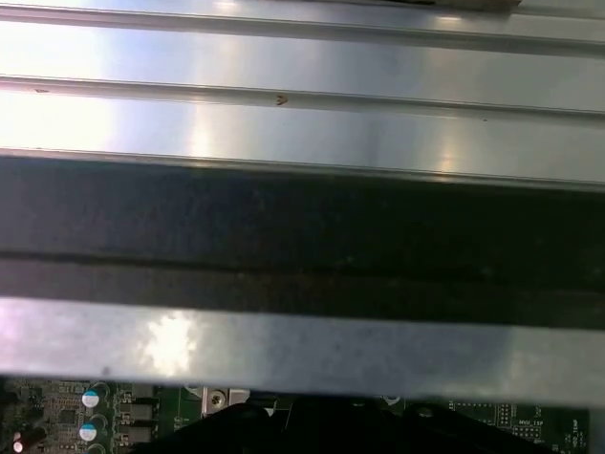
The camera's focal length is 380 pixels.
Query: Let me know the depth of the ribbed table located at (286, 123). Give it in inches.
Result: 8.4 inches
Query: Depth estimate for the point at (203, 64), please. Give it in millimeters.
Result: 211 millimeters
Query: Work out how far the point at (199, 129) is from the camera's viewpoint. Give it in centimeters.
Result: 21.3 centimeters
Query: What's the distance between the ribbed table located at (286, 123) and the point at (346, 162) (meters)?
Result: 0.040 meters
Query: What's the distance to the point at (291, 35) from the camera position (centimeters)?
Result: 21.3 centimeters
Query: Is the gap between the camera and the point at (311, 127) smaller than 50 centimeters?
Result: Yes
